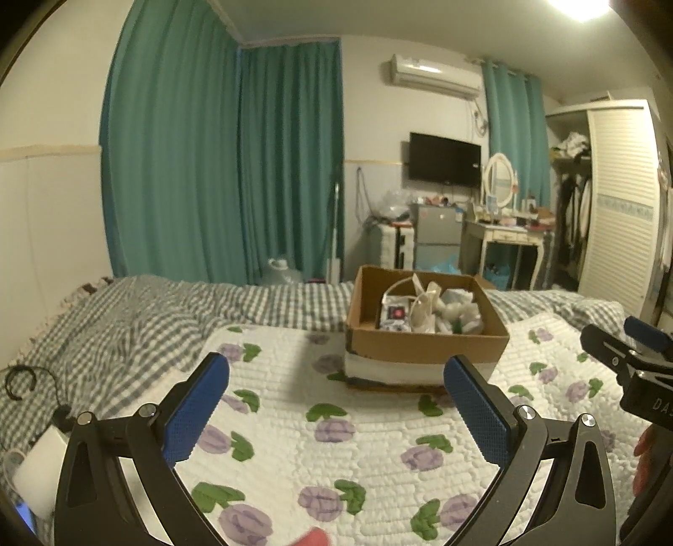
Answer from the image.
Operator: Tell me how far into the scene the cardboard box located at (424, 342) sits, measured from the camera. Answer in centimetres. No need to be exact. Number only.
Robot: 29
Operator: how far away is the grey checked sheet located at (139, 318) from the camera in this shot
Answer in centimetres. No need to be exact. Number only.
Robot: 36
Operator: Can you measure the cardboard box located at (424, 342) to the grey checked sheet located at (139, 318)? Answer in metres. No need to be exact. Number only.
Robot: 0.45
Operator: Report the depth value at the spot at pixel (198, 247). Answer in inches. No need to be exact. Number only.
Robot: 57
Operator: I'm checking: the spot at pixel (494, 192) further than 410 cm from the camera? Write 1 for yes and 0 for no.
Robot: 0
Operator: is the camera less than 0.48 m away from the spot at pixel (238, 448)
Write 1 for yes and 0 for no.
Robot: 1
